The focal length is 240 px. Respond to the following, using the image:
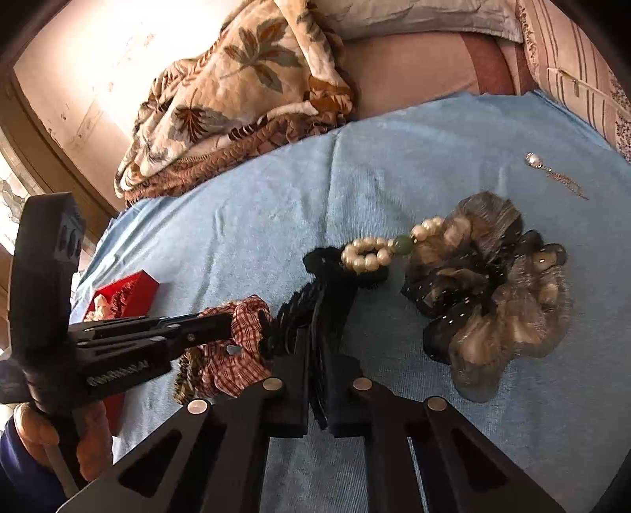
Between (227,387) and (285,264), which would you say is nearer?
(227,387)

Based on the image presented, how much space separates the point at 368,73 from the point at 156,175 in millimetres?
561

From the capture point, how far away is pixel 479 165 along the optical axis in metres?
0.18

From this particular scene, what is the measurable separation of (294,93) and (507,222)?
417mm

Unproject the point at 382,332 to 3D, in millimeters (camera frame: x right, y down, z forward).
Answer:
(45, 38, 147)

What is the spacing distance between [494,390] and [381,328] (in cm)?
8.4

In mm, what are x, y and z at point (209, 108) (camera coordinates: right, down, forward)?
(-189, -301, 342)

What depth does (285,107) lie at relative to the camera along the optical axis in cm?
36.6

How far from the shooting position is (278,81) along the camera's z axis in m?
0.33

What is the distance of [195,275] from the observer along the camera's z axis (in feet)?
0.91

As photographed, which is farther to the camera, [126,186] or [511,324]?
[126,186]

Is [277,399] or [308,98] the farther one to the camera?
[308,98]

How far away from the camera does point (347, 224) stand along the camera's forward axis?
8.52 inches

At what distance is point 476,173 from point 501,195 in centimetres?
3.9

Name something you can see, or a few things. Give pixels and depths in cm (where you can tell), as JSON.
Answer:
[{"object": "black comb clip", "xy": [315, 304], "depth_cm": 14.1}, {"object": "pearl-and-green-bead bracelet", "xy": [379, 247]}, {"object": "small drop earring", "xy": [552, 173]}]

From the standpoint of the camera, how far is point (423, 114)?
0.950 feet

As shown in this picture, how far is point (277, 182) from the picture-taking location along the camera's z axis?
32.1cm

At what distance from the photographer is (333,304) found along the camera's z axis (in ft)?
0.48
